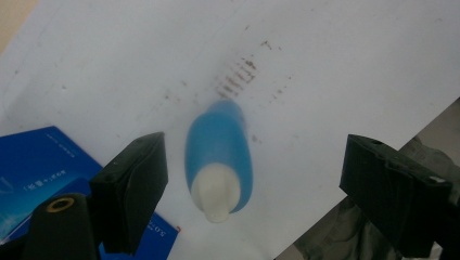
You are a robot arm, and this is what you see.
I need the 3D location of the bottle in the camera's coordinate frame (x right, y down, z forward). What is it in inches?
[-0.4, 0.7, 6.7]
